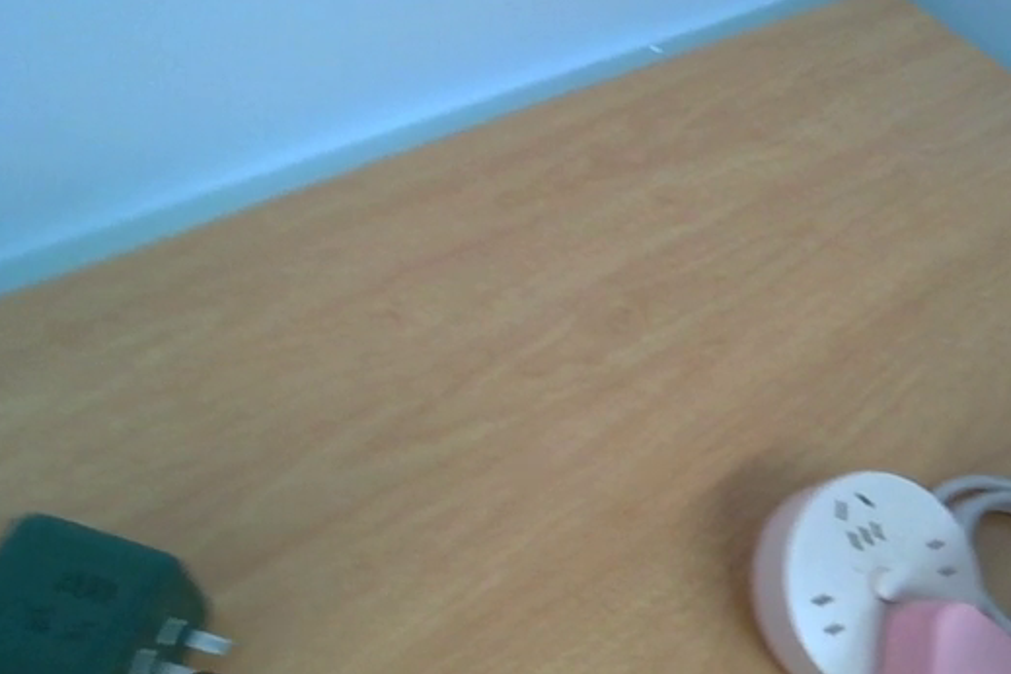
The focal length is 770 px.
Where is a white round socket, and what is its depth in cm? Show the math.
Location: (860, 538)
Edges: (773, 653), (936, 499)
Apparent span = sqrt((936 - 773)^2 + (653 - 499)^2) = 224 px
Real span ≈ 10.3 cm
Depth = focal length * real span / apparent span = 770 * 10.3 / 224 = 35.4 cm
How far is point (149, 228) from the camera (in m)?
0.41
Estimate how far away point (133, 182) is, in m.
0.41
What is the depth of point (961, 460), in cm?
42.6
